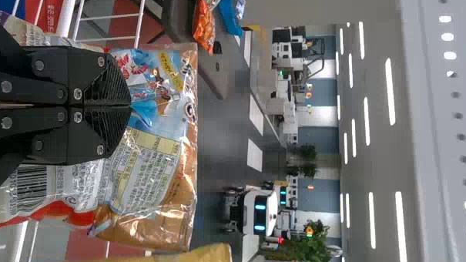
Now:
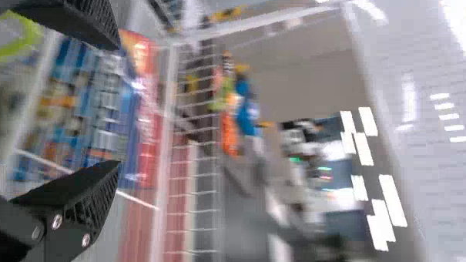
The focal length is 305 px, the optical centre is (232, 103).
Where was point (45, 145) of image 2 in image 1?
out of view
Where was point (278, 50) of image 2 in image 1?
out of view
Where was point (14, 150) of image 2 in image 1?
out of view
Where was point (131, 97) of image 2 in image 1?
out of view
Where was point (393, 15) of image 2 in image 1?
out of view
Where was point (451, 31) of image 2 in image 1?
out of view
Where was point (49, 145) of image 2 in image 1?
out of view
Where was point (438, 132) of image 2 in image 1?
out of view
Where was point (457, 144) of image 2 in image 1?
out of view
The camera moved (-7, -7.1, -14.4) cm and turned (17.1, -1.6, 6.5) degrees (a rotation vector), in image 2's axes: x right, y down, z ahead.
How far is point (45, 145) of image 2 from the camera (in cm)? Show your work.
In image 1: out of view, so can't triangulate
Depth by eye: about 43.1 cm
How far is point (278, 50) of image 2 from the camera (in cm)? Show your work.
In image 1: out of view, so can't triangulate
Depth by eye: about 204.7 cm
